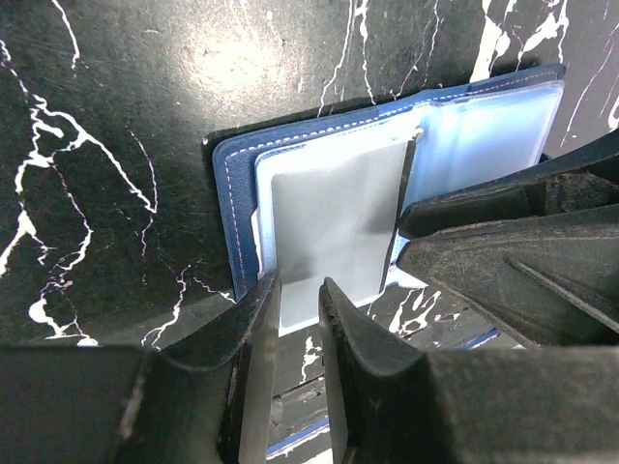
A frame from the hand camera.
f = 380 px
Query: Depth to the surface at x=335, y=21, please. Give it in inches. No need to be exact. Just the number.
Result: 4
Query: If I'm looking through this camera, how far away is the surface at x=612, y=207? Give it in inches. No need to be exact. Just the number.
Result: 4
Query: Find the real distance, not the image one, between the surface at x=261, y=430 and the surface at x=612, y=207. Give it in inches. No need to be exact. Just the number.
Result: 5
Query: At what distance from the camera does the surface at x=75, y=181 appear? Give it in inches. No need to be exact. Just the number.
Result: 4
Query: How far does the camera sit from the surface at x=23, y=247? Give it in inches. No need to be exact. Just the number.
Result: 4
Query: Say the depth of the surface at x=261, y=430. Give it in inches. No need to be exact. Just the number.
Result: 4
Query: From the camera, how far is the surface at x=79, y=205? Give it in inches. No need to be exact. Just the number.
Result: 4
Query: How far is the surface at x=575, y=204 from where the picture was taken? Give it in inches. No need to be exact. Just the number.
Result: 5
